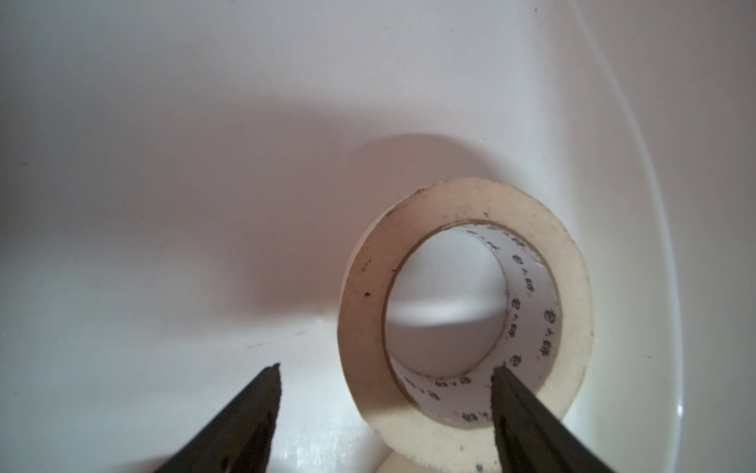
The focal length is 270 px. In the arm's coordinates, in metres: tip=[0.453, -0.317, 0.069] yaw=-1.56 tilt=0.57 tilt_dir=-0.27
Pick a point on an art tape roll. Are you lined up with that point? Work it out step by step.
Art tape roll: at (429, 416)
Spot straight below the gripper: (379, 372)
Offset right in the image ~ 0.020 m
Offset up in the image ~ -0.018 m
Image right, in the arm's axes = (cos(yaw), sin(yaw)) = (cos(-1.56), sin(-1.56)) = (0.011, -1.000)
Image up, in the arm's axes = (-sin(yaw), cos(yaw)) = (1.000, 0.011)
Move = offset right * image right + offset up * image up = 0.020 * (0.011, -1.000) + (-0.018) * (1.000, 0.011) = (-0.018, -0.020) m
New position = tip + move = (0.453, -0.317) + (-0.018, -0.020) = (0.435, -0.337) m
Length of the move = sqrt((-0.018)**2 + (-0.020)**2) = 0.027 m
Lined up (within 0.02 m)? 0.027 >= 0.02, so no
